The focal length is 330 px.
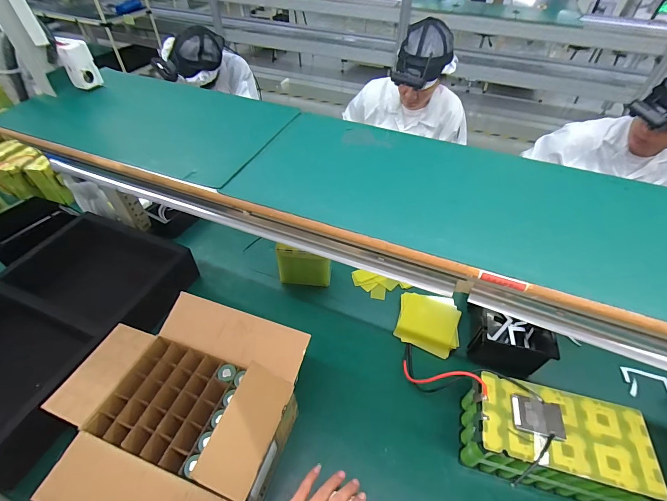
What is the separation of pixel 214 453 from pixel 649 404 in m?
0.881

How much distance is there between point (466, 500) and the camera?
0.607 metres

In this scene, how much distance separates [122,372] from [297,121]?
0.581m

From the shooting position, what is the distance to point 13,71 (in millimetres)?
727

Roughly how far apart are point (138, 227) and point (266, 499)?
2.570 ft

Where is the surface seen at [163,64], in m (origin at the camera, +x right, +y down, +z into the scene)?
(-0.596, -0.652, 1.166)

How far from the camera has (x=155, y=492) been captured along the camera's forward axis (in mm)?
476

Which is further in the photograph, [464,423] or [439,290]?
[464,423]

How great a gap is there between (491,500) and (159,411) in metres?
0.616

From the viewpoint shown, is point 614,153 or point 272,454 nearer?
point 272,454

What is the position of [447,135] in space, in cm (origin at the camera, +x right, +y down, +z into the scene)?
(41.1, -41.3, 119.5)

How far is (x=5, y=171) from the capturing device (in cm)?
108.8

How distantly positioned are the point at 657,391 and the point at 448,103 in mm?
967

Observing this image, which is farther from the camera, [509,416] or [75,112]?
[75,112]

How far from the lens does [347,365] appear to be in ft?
2.484

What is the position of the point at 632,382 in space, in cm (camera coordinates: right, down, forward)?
(66.9, 29.4, 74.2)

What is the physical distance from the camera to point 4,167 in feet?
3.574

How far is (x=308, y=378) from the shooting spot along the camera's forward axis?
0.733 meters

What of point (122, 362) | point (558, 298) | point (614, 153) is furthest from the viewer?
point (614, 153)

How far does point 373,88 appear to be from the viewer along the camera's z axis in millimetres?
1208

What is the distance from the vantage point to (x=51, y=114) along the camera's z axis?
721 mm

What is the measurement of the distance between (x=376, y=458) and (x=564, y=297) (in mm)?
476

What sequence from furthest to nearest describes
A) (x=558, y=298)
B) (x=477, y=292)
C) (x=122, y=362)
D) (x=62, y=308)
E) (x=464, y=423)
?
(x=62, y=308)
(x=464, y=423)
(x=122, y=362)
(x=477, y=292)
(x=558, y=298)
